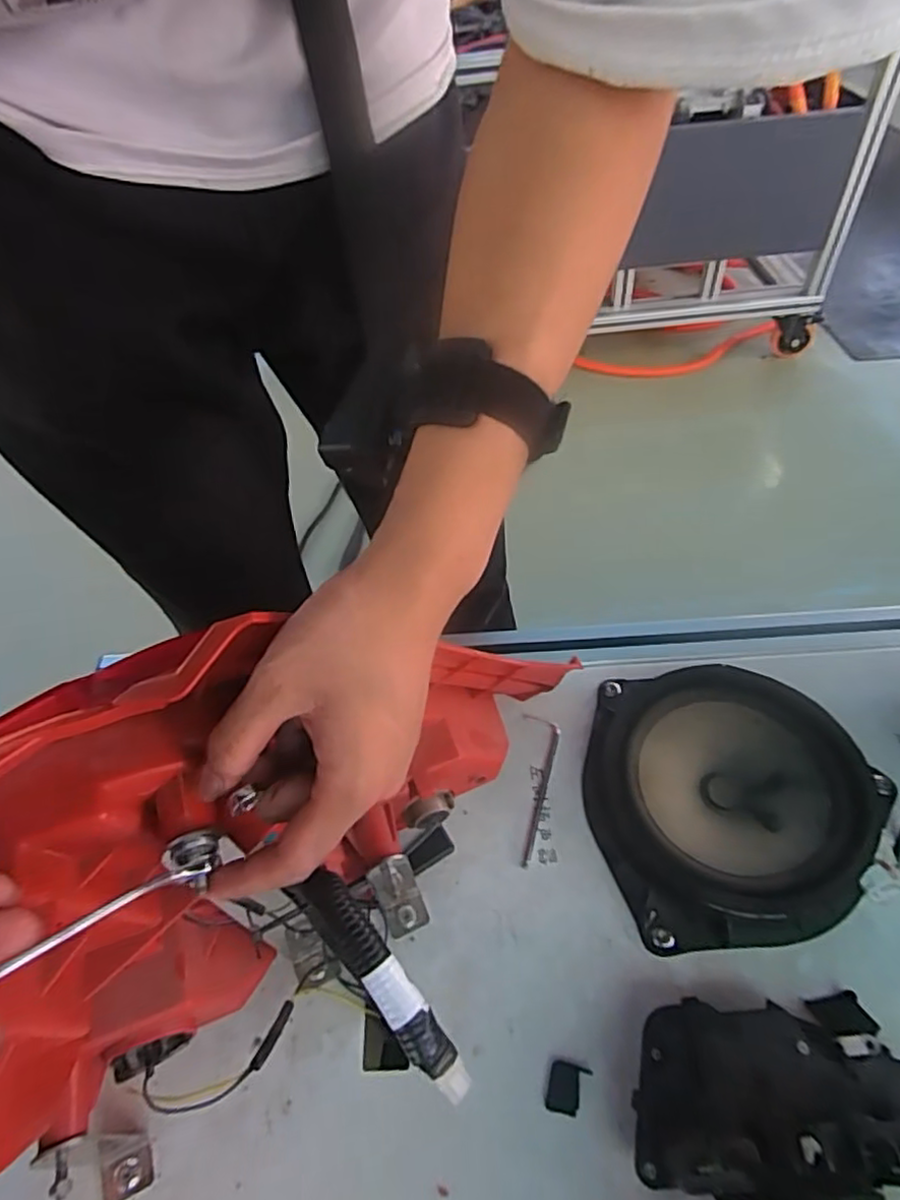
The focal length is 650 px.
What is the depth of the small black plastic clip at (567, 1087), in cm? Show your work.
Edge pixels: (573, 1061), (555, 1113)
Physical size ≈ 2.9 cm
Size in pixels = √((573 - 555)² + (1113 - 1061)²) = 55 px
Depth = focal length × physical size / size in pixels = 650 × 2.9 / 55 = 34.3 cm
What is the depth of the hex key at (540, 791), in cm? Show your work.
Edge pixels: (530, 713), (527, 868)
Physical size ≈ 10.7 cm
Size in pixels = √((530 - 527)² + (868 - 713)²) = 155 px
Depth = focal length × physical size / size in pixels = 650 × 10.7 / 155 = 44.9 cm
